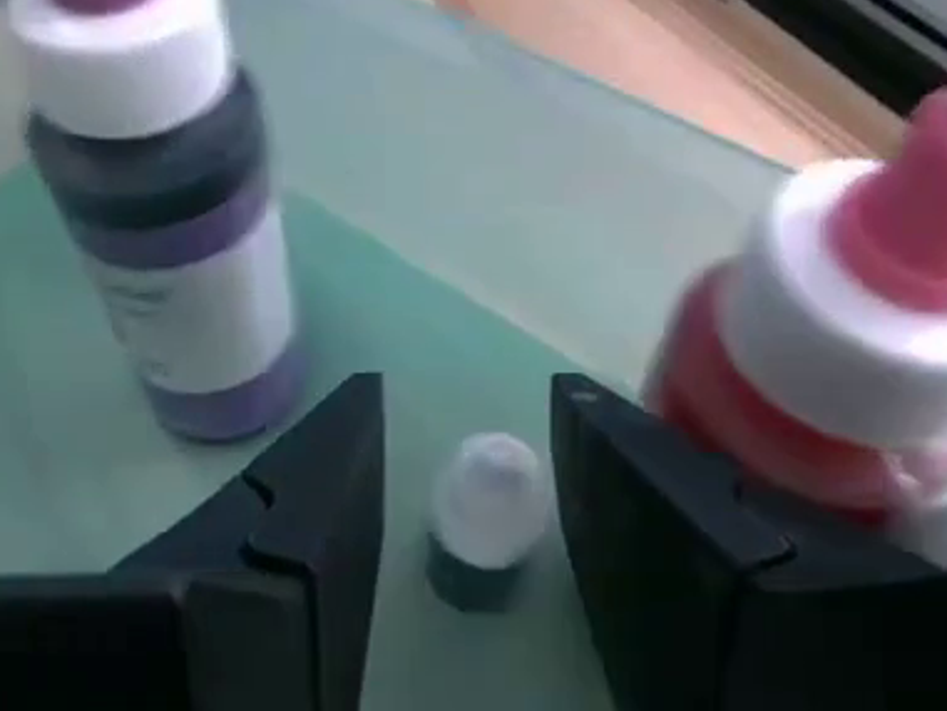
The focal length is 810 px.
The true width of the tiny teal food coloring bottle is 1.9 cm.
